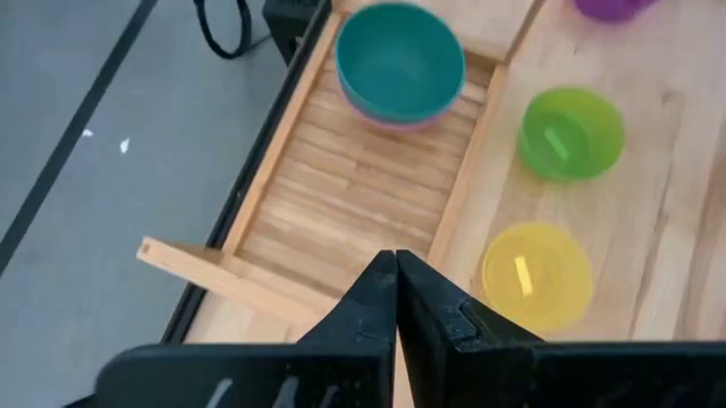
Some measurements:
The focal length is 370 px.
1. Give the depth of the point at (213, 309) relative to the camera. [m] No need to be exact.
0.45 m or so.
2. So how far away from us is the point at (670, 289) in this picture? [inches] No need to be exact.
The point at (670, 289) sits about 17 in away.
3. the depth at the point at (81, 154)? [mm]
That's 1440 mm.
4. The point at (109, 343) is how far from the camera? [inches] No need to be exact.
51 in.
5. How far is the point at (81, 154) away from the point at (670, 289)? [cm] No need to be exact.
They're about 183 cm apart.
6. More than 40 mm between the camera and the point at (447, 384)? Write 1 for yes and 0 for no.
1
